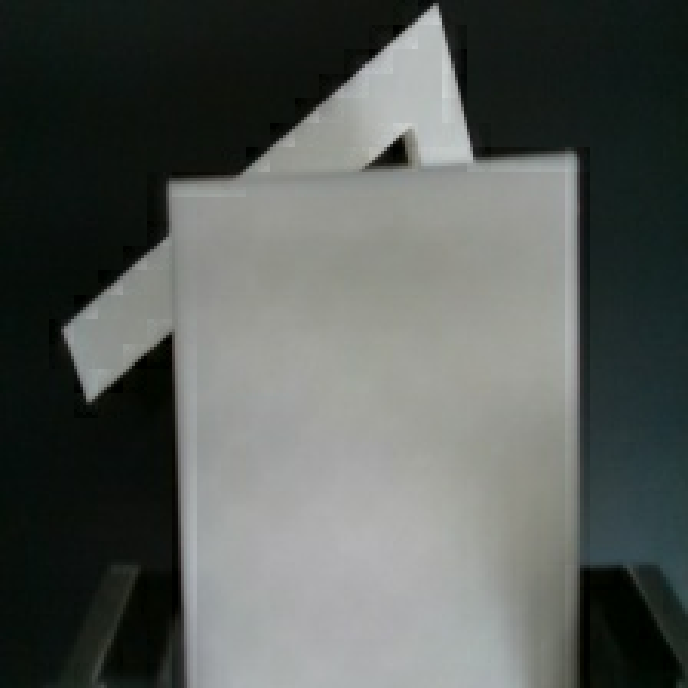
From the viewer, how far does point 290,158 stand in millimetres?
195

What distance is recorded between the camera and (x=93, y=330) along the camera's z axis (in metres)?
0.199

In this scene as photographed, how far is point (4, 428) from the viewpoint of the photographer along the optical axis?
23.4cm

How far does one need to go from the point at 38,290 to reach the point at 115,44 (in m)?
0.074

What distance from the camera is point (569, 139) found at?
22.9 cm

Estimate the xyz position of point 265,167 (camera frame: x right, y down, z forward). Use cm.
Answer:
(-3.3, -3.8, 19.3)

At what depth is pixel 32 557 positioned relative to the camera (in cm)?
24.2

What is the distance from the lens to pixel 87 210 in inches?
8.81

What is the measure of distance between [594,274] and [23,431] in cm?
28.0

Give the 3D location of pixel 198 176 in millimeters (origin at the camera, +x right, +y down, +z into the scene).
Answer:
(-69, -42, 224)

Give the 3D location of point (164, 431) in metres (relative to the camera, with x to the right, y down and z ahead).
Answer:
(-0.090, 0.026, 0.237)

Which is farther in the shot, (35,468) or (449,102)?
(35,468)

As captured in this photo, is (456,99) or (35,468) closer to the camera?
(456,99)

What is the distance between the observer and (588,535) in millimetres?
253

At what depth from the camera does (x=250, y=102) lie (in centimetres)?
22.1

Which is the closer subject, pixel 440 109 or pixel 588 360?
pixel 440 109

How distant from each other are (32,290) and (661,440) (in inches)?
12.26

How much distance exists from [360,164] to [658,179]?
147mm

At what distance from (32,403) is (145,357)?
0.185 feet

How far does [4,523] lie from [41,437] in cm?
3.3

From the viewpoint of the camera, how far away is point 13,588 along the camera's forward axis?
0.800 feet
